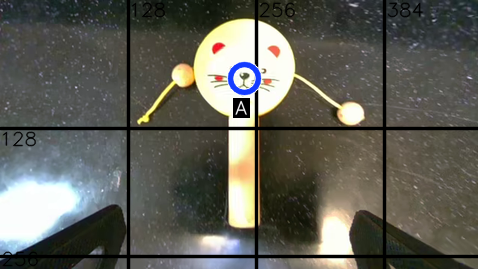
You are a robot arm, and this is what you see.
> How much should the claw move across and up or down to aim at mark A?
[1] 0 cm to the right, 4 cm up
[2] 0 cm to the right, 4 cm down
1
